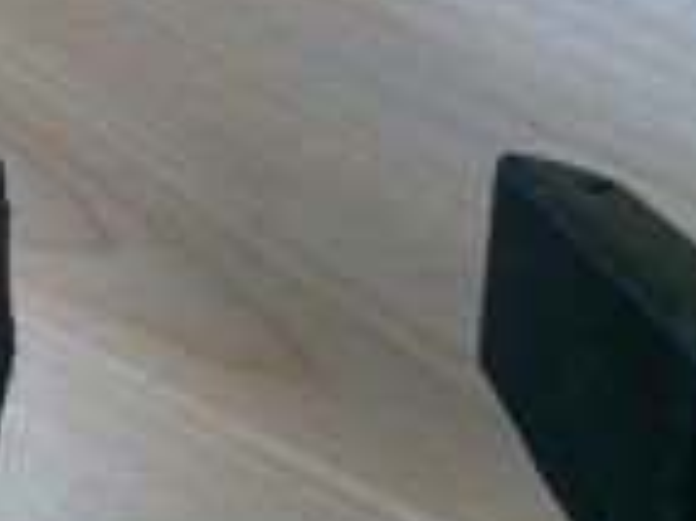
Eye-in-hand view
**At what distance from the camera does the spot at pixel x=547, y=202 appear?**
roughly 10 centimetres

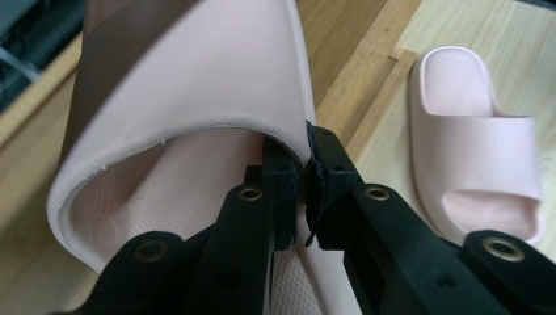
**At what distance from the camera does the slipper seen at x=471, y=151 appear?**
roughly 28 centimetres

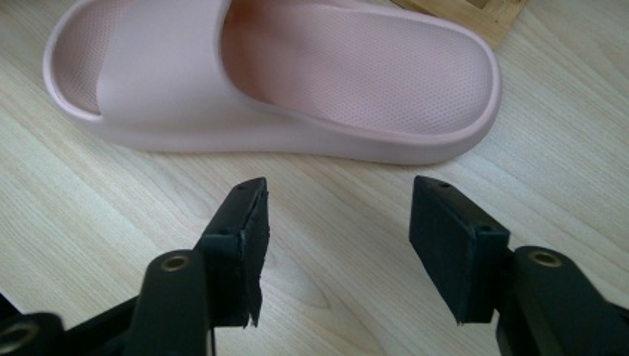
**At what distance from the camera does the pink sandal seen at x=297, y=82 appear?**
roughly 18 centimetres

